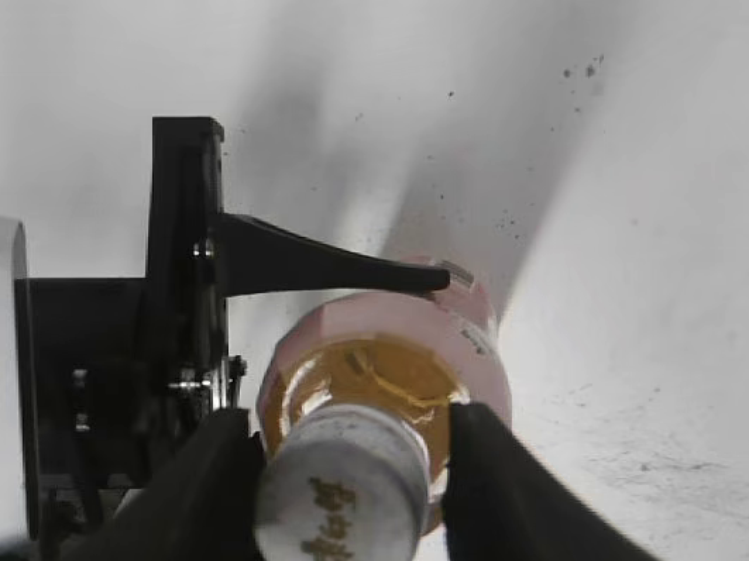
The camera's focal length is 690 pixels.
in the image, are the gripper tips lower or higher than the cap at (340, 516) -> Higher.
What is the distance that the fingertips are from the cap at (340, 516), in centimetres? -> 1.1cm.
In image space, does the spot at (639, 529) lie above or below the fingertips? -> Below.
